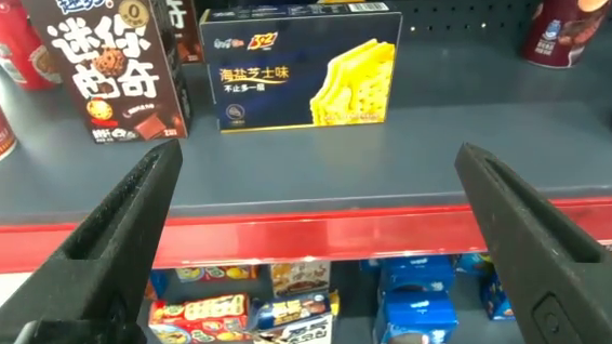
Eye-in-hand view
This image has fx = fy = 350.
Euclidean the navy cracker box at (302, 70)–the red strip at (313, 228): 132 mm
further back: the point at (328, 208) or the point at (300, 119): The point at (300, 119)
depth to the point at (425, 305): 502 mm
